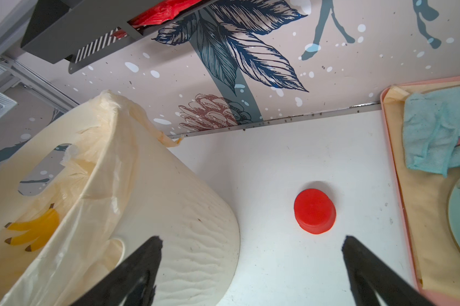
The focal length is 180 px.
From the end effector fingertips to the pink tray at (395, 177) it is 328 millimetres.
From the end effector fingertips to the loose red lid at (314, 211) it is 257 millimetres.
